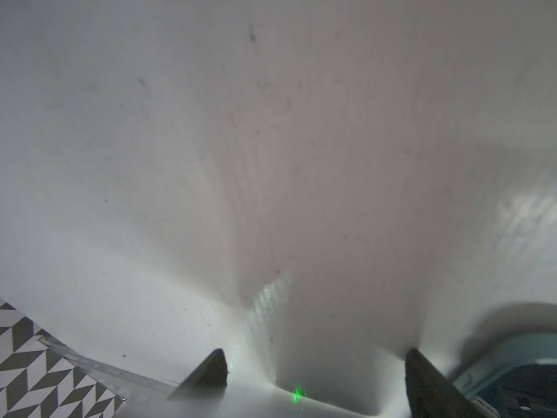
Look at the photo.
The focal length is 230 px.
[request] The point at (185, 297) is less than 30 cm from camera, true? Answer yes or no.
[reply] yes
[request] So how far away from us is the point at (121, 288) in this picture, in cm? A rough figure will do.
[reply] The camera is 14 cm from the point at (121, 288).
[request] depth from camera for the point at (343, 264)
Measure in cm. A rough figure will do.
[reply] Estimated at 7 cm.
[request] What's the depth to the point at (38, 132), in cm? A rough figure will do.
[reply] Looks like 9 cm.
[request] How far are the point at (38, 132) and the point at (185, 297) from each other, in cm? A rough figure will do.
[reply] That's roughly 8 cm.
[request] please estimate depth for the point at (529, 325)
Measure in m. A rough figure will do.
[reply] The point at (529, 325) sits about 0.06 m away.
